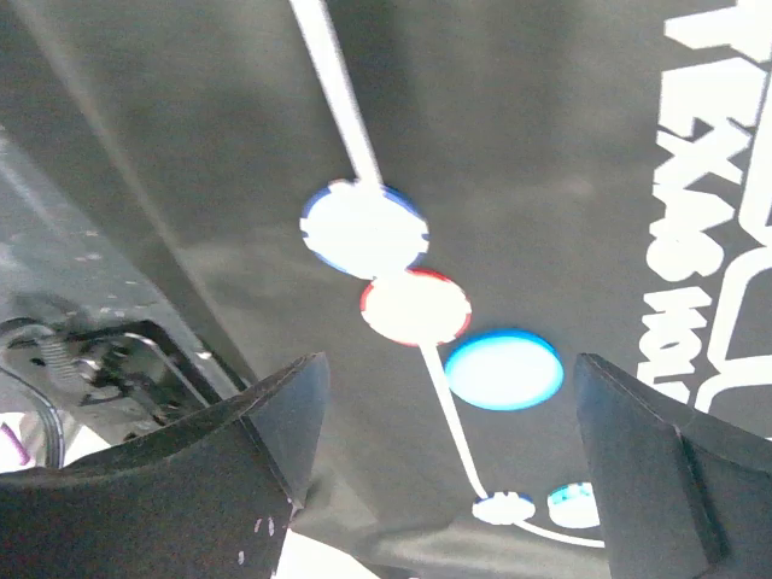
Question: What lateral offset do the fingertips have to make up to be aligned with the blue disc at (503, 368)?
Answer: right: 23 mm

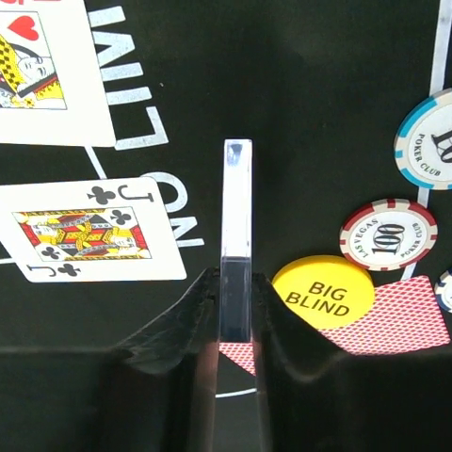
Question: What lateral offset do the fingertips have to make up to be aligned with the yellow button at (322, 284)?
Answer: right: 41 mm

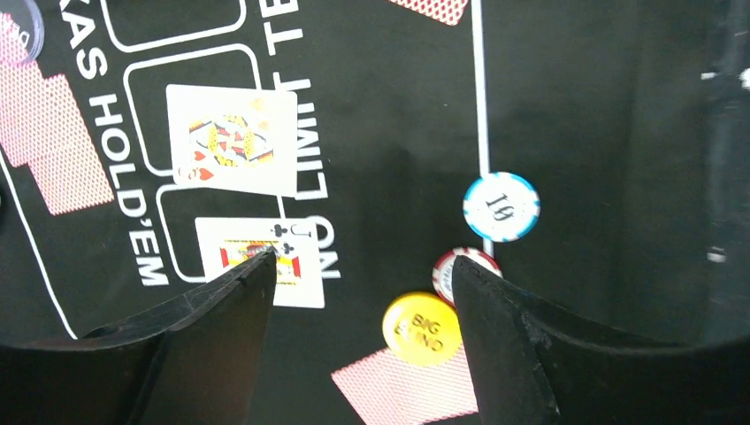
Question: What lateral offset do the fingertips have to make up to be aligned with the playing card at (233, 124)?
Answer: left: 81 mm

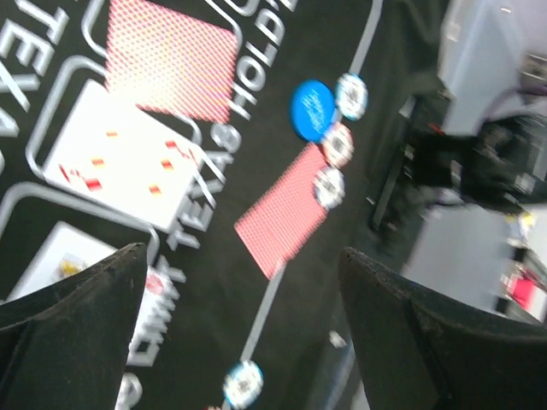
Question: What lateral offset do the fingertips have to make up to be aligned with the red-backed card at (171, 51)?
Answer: left: 46 mm

